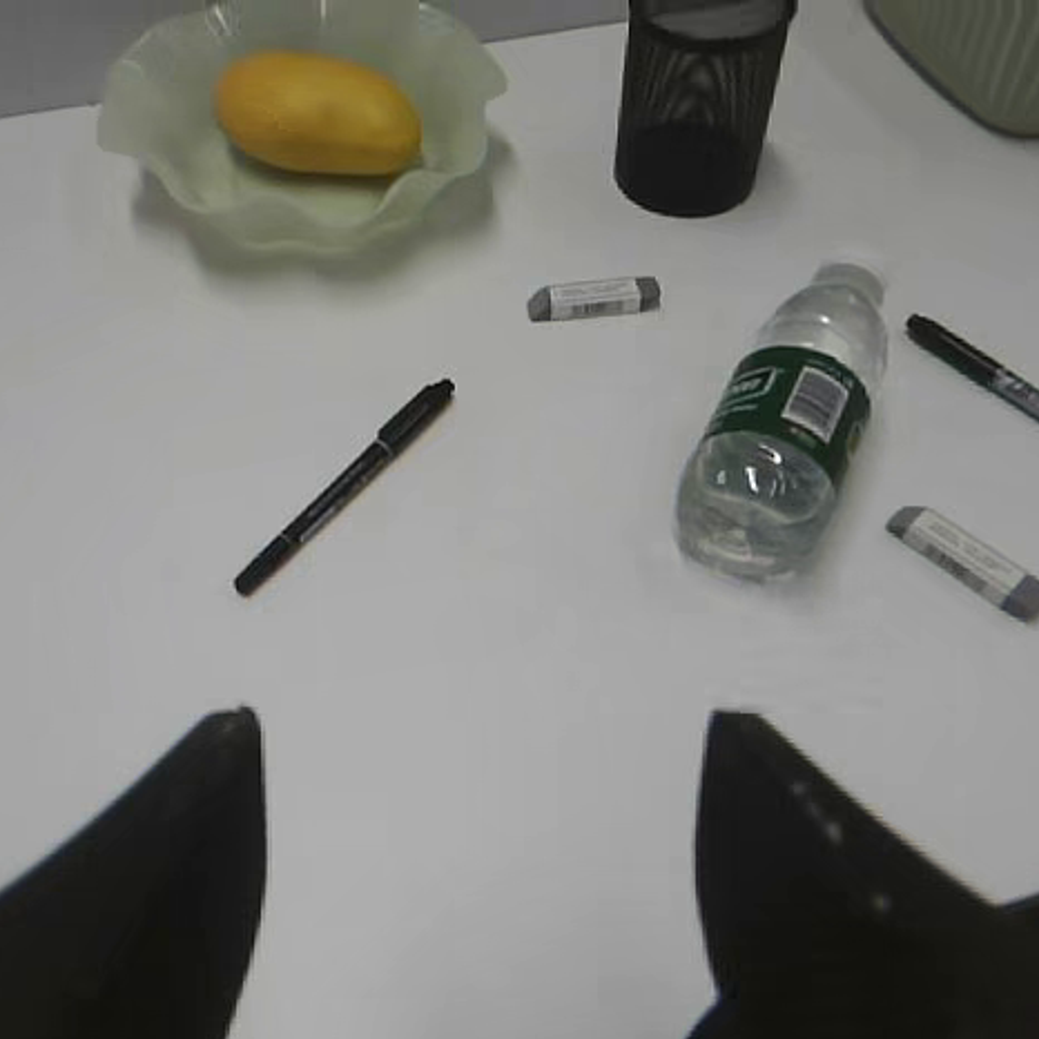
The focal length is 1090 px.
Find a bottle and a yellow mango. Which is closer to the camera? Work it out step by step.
Bottle: at (770, 462), depth ≈ 41.9 cm
Yellow mango: at (308, 112), depth ≈ 58.3 cm
Compare the depths: 41.9 < 58.3
Closer to the camera: bottle
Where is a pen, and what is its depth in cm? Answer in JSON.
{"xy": [418, 413], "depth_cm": 49.7}
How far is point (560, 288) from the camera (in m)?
0.543
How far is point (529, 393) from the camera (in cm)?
51.6
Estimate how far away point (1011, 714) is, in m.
0.410
